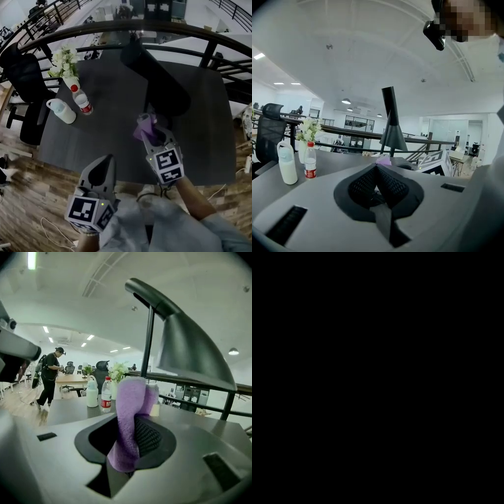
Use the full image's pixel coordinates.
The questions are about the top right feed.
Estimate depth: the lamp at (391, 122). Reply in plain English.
From the viewpoint of this photo, the lamp at (391, 122) is 30.4 centimetres away.
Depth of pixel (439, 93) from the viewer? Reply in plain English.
Pixel (439, 93) is at a depth of 270.2 centimetres.
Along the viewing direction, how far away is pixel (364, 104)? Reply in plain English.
From the viewpoint of this photo, pixel (364, 104) is 617.1 centimetres away.
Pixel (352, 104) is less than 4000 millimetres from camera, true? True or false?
False
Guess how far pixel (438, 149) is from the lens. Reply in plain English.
The estimated depth of pixel (438, 149) from the camera is 149.5 centimetres.
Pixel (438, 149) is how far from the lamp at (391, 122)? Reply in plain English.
Measured point to point, the lamp at (391, 122) and pixel (438, 149) are 196.4 centimetres apart.
